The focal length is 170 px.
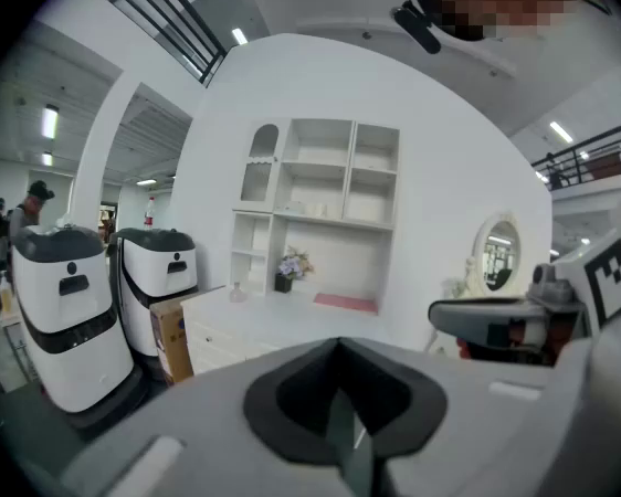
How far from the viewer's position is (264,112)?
126.1cm

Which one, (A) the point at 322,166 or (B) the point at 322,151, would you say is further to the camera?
(B) the point at 322,151

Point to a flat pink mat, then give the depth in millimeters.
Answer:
(345, 302), 1044 millimeters

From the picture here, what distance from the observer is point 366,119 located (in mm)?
1062

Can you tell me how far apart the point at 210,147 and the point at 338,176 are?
134.2 centimetres

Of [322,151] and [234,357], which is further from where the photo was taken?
[322,151]

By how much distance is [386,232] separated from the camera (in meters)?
1.007

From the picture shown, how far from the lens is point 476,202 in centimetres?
88.0

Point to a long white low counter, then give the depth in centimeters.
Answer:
(269, 323), 71.9 centimeters

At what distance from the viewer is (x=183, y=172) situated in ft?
5.003

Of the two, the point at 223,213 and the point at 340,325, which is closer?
the point at 340,325

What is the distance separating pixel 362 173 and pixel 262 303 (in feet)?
3.179

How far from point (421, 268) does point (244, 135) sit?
1.820 meters

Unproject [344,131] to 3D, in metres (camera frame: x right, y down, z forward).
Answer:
(0.212, -0.799, 0.997)

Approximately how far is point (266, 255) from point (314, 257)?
1.138 feet

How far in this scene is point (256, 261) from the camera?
1305 millimetres

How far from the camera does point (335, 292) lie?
3.837 ft

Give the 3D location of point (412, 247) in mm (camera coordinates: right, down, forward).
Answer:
(700, -9, 1021)

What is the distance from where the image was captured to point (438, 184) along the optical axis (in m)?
0.959
